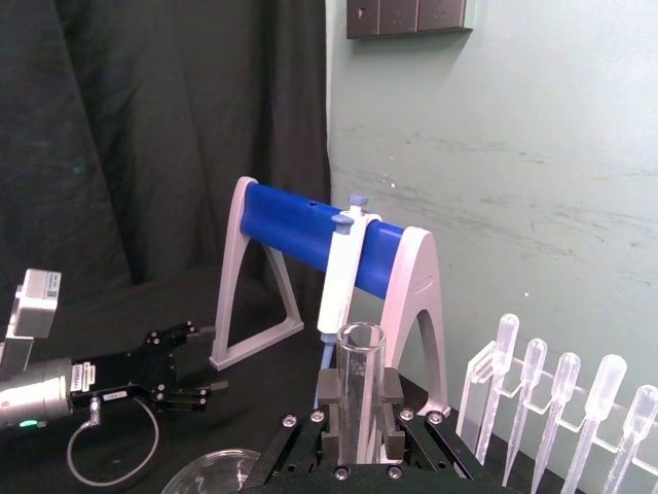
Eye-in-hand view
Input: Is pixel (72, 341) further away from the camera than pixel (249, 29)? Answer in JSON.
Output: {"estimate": false}
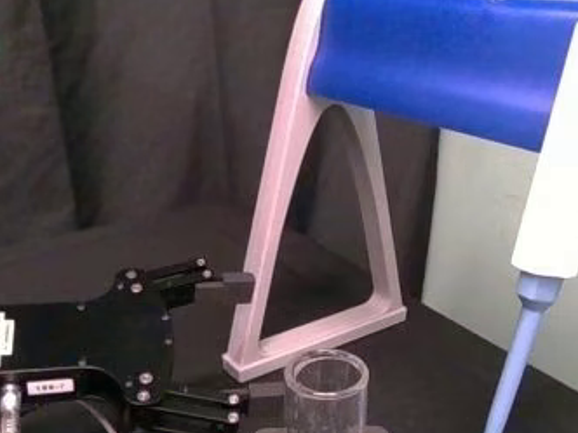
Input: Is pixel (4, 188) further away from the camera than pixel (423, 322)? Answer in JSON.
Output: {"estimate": true}
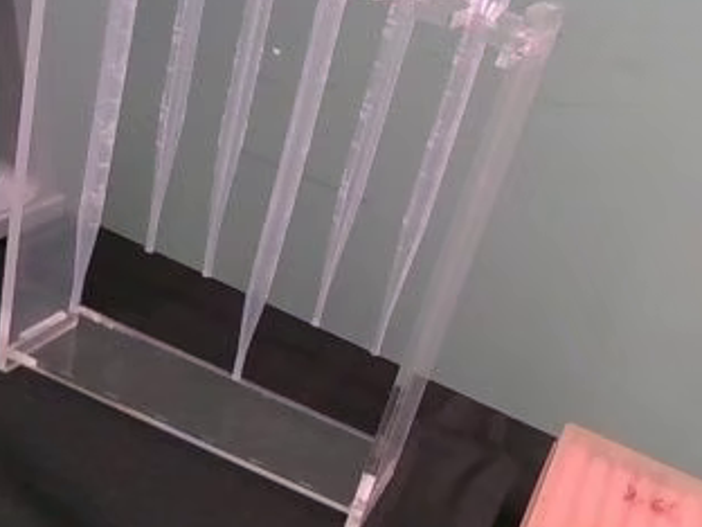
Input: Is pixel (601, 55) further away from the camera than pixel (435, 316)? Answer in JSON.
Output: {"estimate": true}
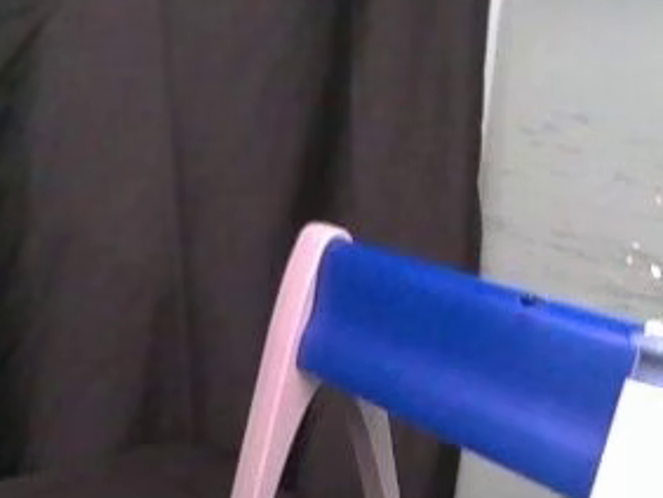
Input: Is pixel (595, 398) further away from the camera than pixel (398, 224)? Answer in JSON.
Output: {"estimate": false}
